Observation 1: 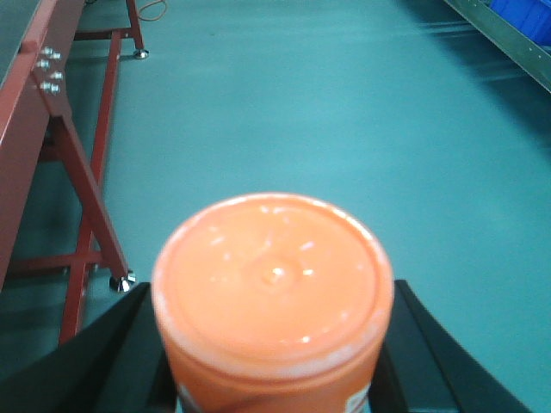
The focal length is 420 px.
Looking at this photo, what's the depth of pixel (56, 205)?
approximately 147 cm
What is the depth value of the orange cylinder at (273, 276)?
approximately 9 cm
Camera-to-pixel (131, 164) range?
approximately 164 cm
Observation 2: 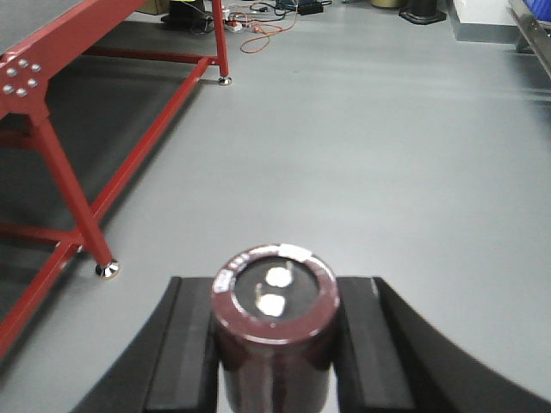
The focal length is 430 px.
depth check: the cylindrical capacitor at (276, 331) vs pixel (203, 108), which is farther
pixel (203, 108)
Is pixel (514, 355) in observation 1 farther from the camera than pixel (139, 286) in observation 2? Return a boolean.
false
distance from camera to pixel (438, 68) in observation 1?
approximately 216 cm
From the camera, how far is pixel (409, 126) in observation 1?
approximately 182 cm
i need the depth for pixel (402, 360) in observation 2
approximately 9 cm
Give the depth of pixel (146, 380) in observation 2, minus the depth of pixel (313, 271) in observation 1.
-2 cm
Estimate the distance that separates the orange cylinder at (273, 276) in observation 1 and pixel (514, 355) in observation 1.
approximately 132 cm
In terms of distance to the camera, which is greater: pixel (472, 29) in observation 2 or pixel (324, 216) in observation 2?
pixel (472, 29) in observation 2
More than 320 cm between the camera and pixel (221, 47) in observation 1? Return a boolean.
false
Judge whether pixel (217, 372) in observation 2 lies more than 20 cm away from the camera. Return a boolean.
false
